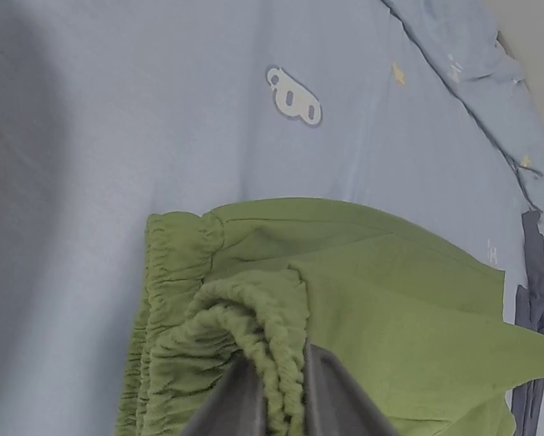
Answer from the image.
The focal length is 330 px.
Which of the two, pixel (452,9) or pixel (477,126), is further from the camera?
Pixel (477,126)

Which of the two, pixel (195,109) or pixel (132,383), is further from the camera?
Pixel (195,109)

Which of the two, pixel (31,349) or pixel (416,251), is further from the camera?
Pixel (416,251)

